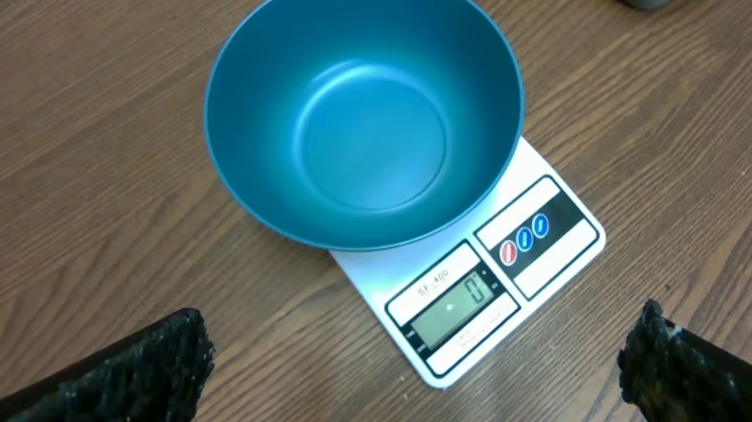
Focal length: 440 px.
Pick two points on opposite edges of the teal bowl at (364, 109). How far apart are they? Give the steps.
Actual size ≈ 16.5 cm
Opposite edges: (206, 122), (522, 96)
Size in the image = √((522 - 206)² + (122 - 96)²) = 317 px
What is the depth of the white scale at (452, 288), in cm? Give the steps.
Actual size ≈ 15.0 cm
Opposite edges: (383, 324), (567, 187)
Size in the image = √((567 - 383)² + (324 - 187)²) = 229 px
Depth = focal length · actual size / size in the image = 440 · 15.0 / 229 = 28.8 cm
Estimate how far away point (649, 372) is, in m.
0.091
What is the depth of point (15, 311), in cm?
28.8
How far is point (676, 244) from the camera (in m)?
0.306
